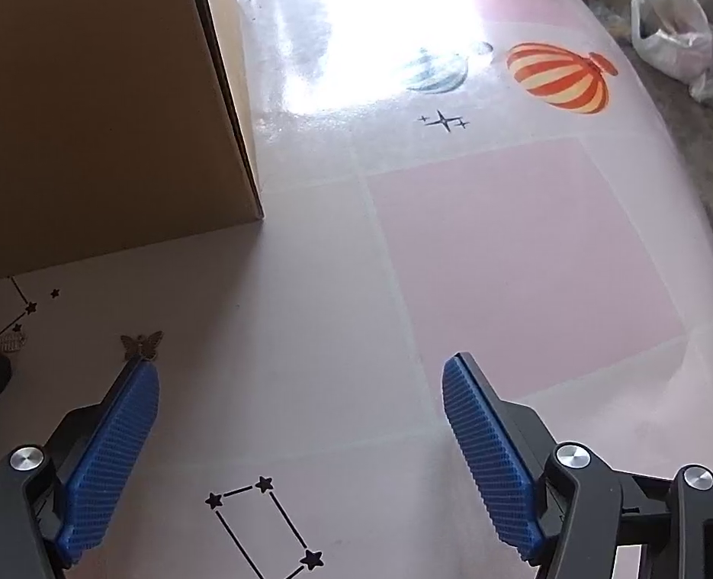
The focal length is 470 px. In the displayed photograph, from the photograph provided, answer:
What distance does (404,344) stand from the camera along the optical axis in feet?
0.474

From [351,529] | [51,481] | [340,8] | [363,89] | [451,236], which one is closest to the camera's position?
[51,481]

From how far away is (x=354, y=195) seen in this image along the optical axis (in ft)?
0.570

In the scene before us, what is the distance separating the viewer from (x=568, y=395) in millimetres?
133

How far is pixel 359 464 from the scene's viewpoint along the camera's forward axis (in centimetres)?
12.7

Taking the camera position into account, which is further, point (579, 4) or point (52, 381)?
point (579, 4)

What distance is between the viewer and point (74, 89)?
0.327 ft

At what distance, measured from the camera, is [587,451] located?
0.259 ft

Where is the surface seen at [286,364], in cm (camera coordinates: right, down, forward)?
(-2.1, 2.3, 14.2)

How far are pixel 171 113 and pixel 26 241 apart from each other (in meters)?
0.085

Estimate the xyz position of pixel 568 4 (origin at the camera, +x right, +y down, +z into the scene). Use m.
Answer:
(0.149, -0.184, 0.250)

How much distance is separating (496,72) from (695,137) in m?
0.952

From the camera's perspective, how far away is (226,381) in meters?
0.140

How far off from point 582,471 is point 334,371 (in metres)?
0.083

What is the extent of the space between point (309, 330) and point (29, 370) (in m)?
0.106

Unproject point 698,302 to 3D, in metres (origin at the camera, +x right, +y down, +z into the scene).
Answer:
(0.132, 0.008, 0.145)

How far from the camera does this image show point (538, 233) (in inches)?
6.42

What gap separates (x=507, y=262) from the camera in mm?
157

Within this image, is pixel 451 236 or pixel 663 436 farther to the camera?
pixel 451 236

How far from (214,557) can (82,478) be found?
0.063 meters

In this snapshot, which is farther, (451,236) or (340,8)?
(340,8)

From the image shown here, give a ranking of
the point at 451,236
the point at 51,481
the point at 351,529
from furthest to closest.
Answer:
the point at 451,236 → the point at 351,529 → the point at 51,481

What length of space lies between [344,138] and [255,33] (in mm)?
109
